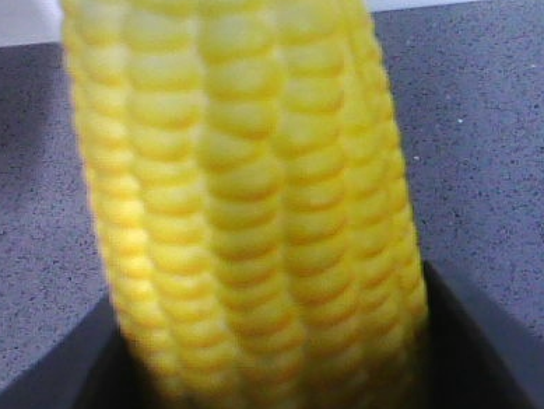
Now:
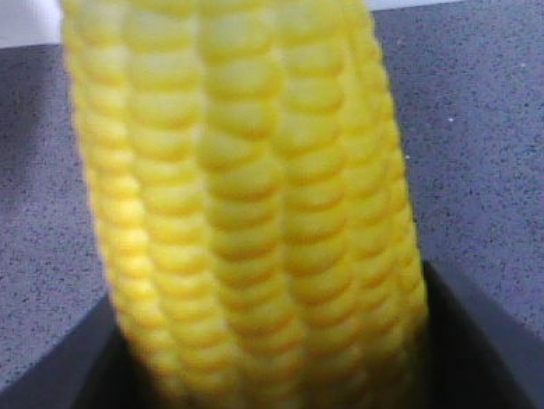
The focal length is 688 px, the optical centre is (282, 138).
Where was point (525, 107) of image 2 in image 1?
[535, 108]
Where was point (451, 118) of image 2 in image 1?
[460, 119]
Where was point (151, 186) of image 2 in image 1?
moved
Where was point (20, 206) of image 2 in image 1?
[27, 204]
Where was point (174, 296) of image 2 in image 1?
moved
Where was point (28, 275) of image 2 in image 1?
[36, 273]
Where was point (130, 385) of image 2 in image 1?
on the gripper
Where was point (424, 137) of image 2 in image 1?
[433, 138]
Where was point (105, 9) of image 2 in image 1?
moved
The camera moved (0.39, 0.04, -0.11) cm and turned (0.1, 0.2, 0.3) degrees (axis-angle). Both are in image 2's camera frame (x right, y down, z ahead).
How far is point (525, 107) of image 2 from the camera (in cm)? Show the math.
In image 1: (535, 108)
Lens distortion: small
With the camera's turn undone = (535, 108) rotated by (-0.1, -0.2, -0.3) degrees = (532, 108)
Parallax in x = 532 - 525 = 7 px, too small to triangulate
Estimated depth ~ 48.4 cm
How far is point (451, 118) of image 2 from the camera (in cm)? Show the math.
In image 1: (460, 119)
Lens distortion: small
With the camera's turn undone = (460, 119) rotated by (-0.1, -0.2, -0.3) degrees = (457, 119)
Parallax in x = 457 - 451 = 6 px, too small to triangulate
Estimated depth ~ 49.0 cm
